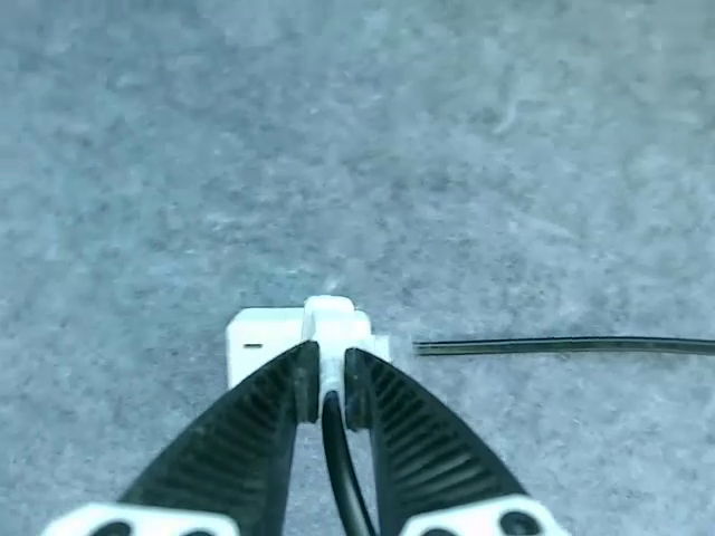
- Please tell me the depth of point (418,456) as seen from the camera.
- Roughly 92 mm
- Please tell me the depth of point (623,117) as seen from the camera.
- Roughly 171 mm
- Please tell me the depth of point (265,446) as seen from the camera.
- Roughly 93 mm
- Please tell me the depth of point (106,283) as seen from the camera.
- Roughly 194 mm
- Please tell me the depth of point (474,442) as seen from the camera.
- Roughly 94 mm
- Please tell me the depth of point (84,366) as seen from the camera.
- Roughly 201 mm
